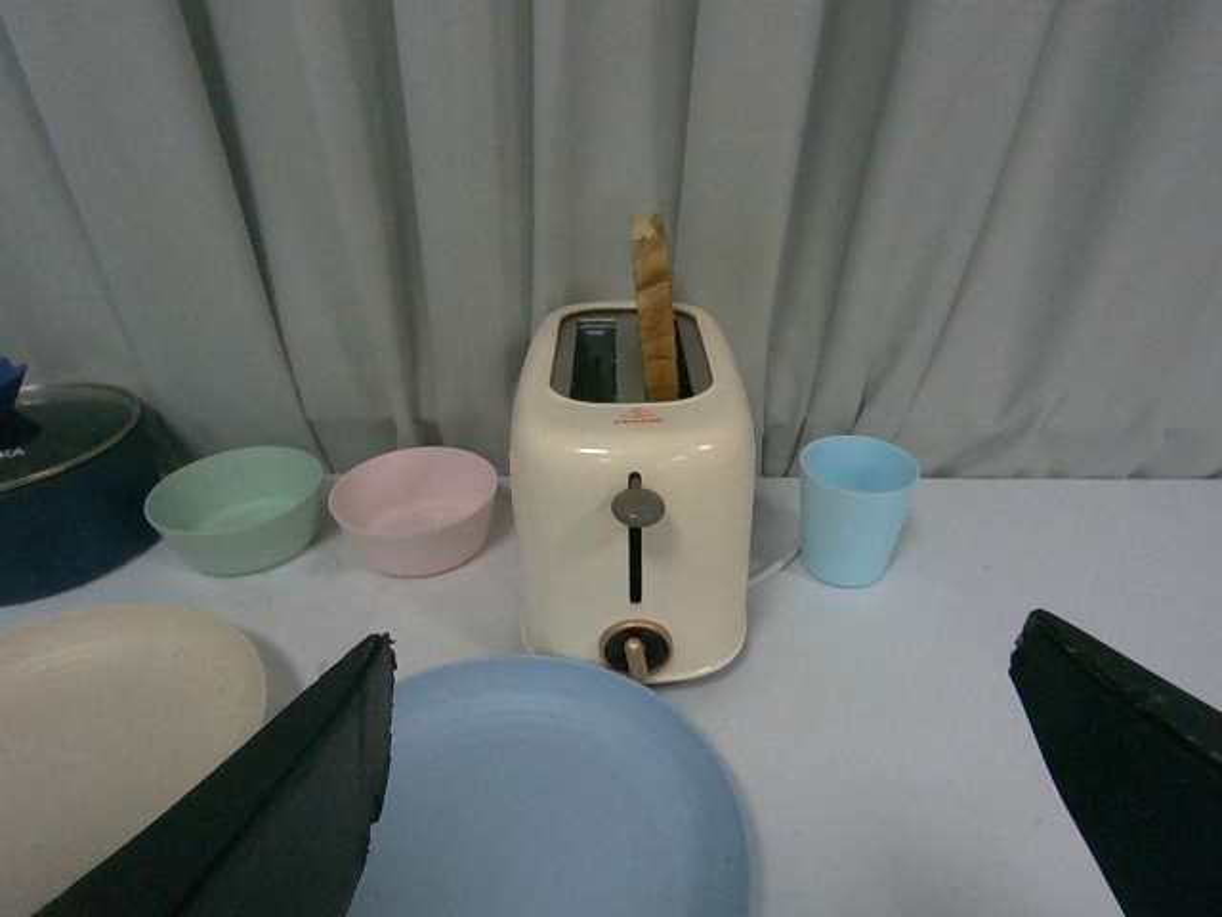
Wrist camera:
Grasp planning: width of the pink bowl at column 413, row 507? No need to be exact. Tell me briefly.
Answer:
Just about 0.11m.
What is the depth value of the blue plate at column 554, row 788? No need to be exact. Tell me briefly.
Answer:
Roughly 0.37m from the viewpoint.
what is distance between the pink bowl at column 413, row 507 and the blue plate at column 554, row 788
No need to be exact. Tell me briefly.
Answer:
~0.28m
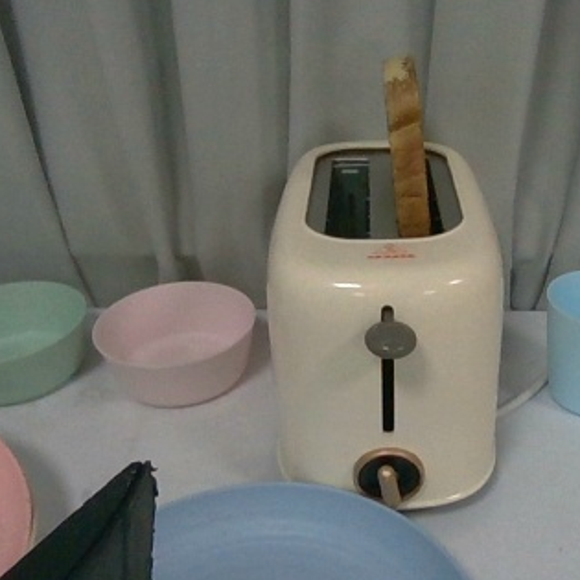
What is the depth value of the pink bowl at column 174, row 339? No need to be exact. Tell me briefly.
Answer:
Roughly 0.59m from the viewpoint.
